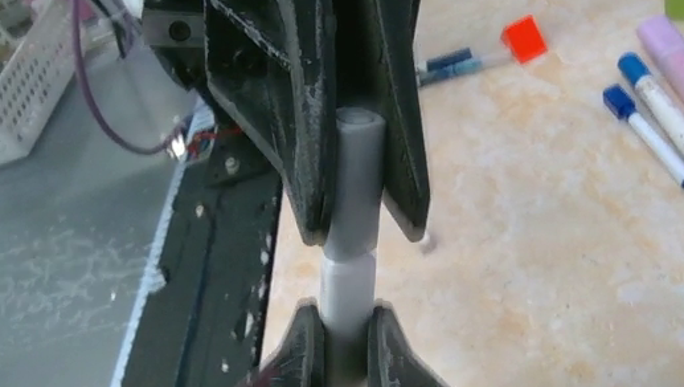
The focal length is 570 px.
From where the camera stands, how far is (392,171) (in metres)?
0.11

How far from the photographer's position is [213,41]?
16.0cm

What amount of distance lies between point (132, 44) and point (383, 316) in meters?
0.85

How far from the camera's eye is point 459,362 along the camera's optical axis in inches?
13.19

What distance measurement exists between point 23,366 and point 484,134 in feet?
1.45

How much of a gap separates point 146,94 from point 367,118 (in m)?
0.69

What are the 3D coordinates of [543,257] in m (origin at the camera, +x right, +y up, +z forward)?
(0.128, -0.041, 0.357)

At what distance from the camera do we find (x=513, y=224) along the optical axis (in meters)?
0.38

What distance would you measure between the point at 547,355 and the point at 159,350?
0.949 feet

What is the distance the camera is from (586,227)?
0.36 metres

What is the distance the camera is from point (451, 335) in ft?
1.14

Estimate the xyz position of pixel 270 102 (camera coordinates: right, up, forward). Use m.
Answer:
(-0.017, 0.021, 0.138)

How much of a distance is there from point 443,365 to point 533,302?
0.07m

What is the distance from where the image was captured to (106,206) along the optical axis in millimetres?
611

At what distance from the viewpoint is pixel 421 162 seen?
0.363 ft

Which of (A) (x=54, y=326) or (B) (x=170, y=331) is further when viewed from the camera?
(A) (x=54, y=326)

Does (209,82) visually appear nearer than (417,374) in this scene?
No

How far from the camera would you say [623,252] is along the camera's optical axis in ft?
1.10

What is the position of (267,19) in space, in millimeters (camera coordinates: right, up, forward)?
(-17, 41, 140)

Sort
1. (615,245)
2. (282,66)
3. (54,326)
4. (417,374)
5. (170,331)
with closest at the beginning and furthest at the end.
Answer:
1. (417,374)
2. (282,66)
3. (615,245)
4. (170,331)
5. (54,326)

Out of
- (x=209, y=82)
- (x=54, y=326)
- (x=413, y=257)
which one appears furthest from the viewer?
(x=54, y=326)

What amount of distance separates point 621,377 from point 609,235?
0.306 ft
